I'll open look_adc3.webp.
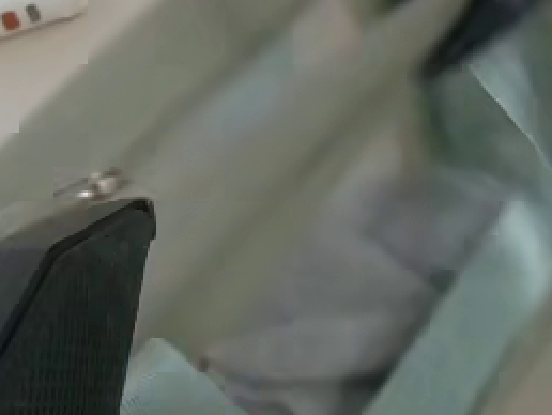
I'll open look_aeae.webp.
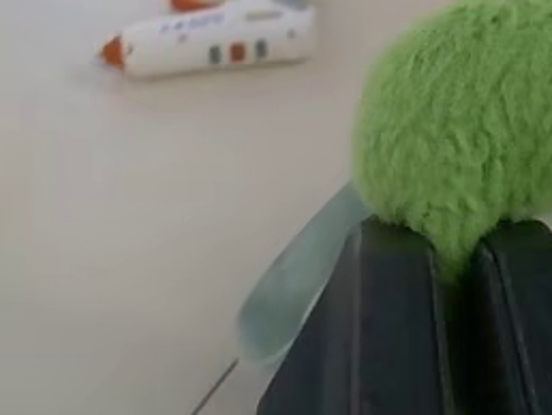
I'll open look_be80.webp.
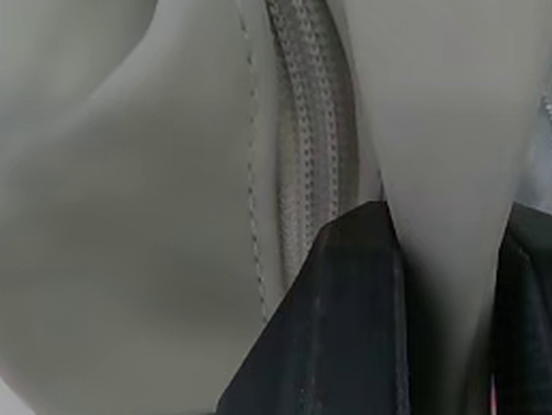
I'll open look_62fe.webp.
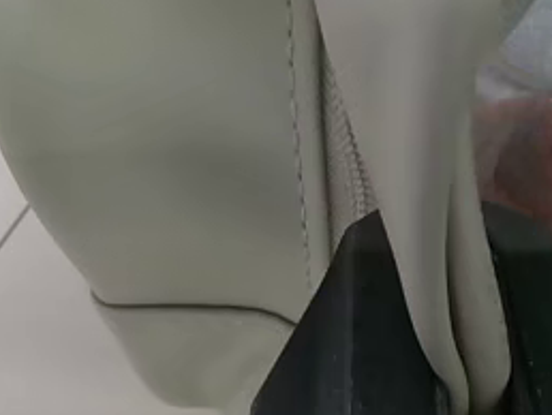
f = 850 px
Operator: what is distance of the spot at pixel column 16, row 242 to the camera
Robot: roughly 0.253 m
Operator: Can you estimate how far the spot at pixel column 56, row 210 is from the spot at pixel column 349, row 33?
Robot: roughly 0.068 m
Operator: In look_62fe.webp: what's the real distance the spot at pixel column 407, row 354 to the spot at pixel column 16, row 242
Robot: roughly 0.207 m
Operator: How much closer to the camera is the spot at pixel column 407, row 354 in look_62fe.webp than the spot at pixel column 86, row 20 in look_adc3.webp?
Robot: 0.432 m
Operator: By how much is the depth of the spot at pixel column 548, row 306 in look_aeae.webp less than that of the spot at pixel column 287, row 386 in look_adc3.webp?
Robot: 0.149 m
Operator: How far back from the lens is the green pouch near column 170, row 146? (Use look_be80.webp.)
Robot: roughly 0.107 m
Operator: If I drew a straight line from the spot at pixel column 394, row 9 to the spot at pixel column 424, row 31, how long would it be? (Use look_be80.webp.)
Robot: roughly 0.004 m
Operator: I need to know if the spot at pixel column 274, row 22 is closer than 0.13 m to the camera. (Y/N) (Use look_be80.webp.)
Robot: Y
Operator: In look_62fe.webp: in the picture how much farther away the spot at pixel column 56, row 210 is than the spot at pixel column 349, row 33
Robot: roughly 0.055 m
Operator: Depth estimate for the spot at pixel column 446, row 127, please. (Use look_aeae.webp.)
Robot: roughly 0.085 m
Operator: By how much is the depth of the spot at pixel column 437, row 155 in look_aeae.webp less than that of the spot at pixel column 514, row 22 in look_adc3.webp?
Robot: 0.130 m
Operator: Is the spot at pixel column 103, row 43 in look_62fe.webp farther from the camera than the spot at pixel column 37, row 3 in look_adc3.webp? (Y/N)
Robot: N
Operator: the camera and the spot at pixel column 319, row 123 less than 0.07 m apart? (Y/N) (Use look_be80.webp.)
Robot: N
